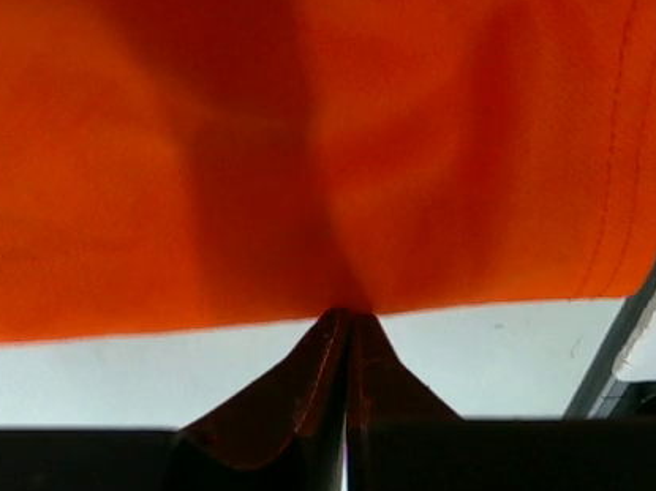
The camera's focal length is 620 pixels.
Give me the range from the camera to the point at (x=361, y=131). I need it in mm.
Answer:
126 mm
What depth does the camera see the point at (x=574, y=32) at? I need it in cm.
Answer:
11.3 cm
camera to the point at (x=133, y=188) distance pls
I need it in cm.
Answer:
13.1 cm
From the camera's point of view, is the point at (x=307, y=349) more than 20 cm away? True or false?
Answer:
False
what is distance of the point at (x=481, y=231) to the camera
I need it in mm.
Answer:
141 mm
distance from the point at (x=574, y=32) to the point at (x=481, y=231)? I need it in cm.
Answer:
4.8 cm
